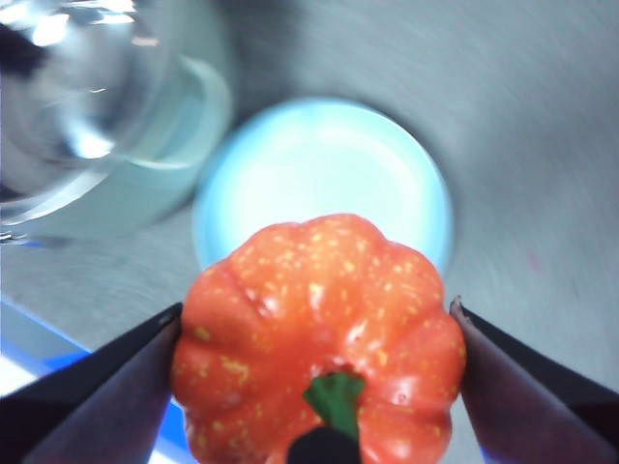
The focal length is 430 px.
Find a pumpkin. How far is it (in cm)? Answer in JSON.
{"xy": [319, 329], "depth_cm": 9.9}
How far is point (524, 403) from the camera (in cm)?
8.8
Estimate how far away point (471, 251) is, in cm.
35.9
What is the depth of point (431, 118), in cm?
36.3
